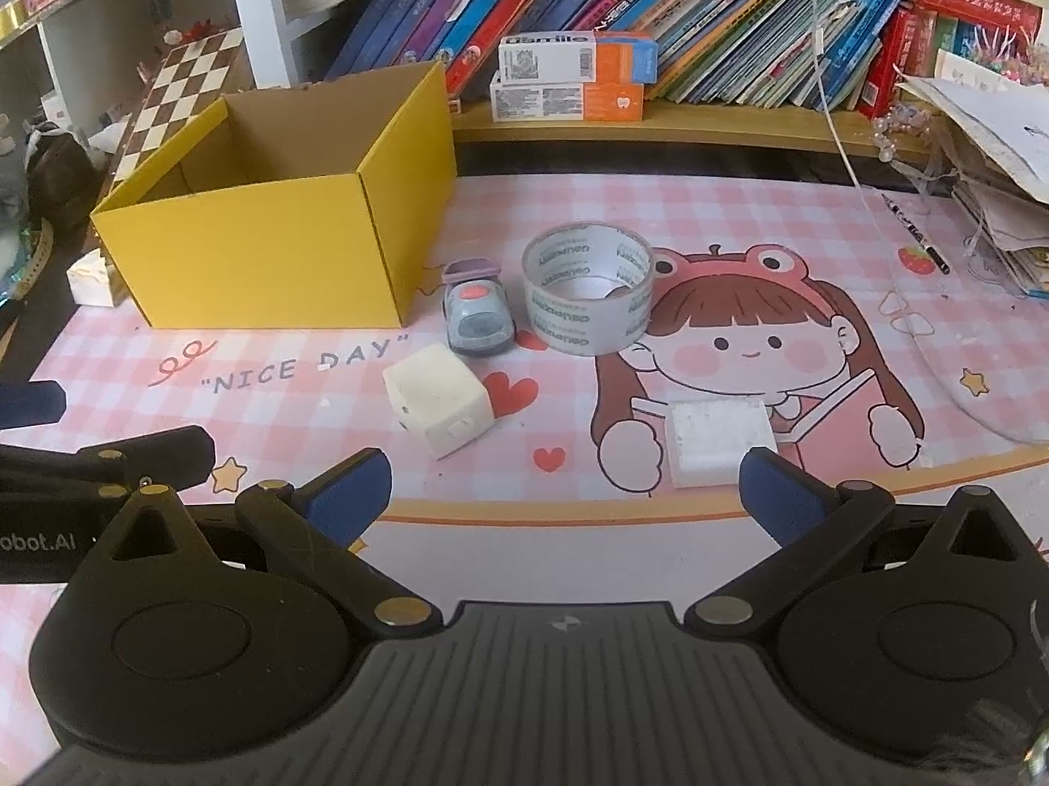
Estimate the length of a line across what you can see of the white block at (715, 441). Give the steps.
Real size ≈ 4.4 cm
Edges: (711, 398), (720, 485)
Size in pixels = √((720 - 711)² + (485 - 398)²) = 87 px
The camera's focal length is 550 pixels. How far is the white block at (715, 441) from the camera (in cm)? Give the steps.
Depth = focal length · real size / size in pixels = 550 · 4.4 / 87 = 27.8 cm
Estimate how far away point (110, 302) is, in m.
0.380
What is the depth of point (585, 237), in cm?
36.8
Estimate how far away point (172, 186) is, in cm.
37.5
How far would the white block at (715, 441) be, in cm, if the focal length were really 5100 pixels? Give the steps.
Depth = focal length · real size / size in pixels = 5100 · 4.4 / 87 = 257.9 cm
